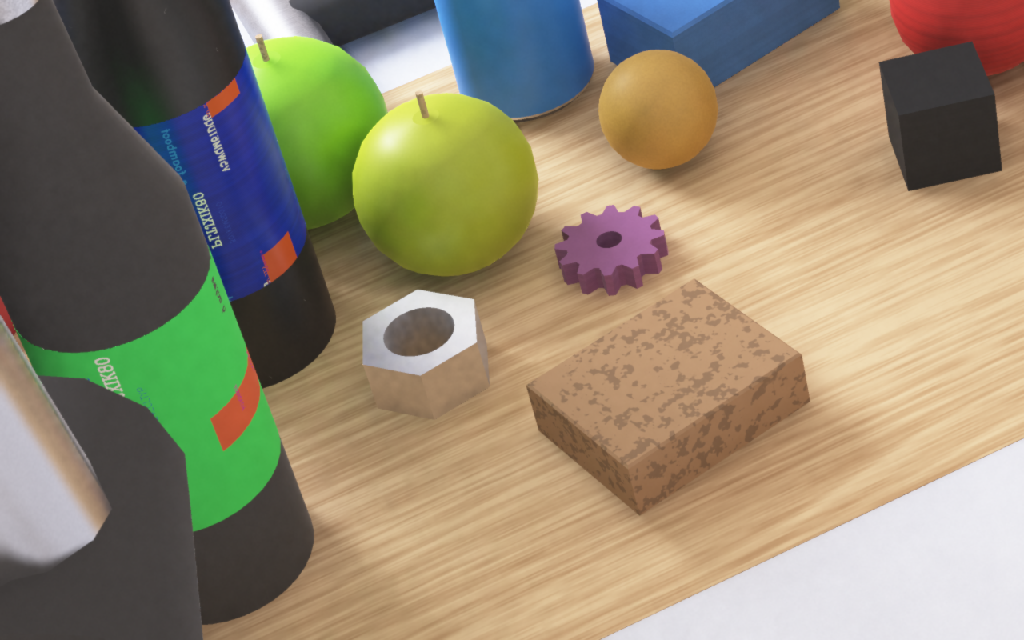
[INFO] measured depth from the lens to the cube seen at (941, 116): 80 cm.
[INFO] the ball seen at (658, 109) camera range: 83 cm.
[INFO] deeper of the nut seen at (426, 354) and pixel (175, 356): The nut seen at (426, 354).
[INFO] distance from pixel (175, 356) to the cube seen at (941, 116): 29 cm.
